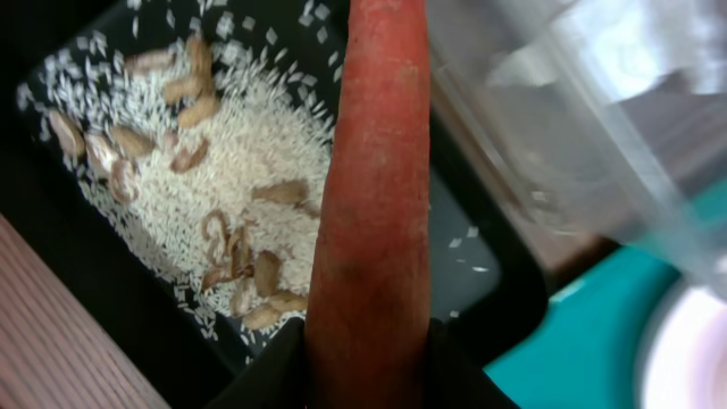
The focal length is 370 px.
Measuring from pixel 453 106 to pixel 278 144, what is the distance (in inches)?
3.88

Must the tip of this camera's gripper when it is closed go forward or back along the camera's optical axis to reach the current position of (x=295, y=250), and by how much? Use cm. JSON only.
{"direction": "forward", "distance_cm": 11.0}

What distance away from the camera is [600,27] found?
0.17 metres

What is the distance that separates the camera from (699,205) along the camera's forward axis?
0.21 m

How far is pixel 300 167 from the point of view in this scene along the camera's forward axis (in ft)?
0.67

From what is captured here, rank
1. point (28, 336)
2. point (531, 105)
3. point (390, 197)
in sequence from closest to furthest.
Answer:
point (390, 197) → point (531, 105) → point (28, 336)

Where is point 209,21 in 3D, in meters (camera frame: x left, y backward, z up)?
(0.084, -0.198, 0.100)

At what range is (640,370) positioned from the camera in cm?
20.7

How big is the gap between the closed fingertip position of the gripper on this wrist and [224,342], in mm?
157

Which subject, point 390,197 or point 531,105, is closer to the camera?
point 390,197

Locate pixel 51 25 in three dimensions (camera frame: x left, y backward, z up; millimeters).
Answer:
(165, -194, 95)

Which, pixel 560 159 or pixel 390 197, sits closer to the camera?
pixel 390 197

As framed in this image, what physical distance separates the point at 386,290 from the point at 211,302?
0.17 metres

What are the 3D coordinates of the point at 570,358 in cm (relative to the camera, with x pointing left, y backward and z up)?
(-12.4, -22.0, -9.2)

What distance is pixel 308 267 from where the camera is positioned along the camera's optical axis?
0.21 metres

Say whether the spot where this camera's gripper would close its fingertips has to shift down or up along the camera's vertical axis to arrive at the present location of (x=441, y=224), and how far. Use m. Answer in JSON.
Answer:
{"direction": "up", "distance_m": 0.023}

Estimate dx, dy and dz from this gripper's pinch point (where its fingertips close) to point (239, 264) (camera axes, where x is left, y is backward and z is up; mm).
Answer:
(69, -110, 1)

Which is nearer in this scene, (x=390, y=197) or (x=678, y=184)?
(x=390, y=197)

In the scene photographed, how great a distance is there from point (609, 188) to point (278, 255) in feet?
0.62

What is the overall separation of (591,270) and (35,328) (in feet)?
1.06

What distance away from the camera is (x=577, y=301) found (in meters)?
0.21

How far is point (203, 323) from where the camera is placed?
0.22 metres

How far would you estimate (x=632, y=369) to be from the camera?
0.721ft

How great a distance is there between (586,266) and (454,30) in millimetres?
155

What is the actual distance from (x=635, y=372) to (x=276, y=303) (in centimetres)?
21.4

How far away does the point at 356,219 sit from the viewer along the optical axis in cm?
8.2

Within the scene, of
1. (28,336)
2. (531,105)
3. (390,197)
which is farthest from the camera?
(28,336)
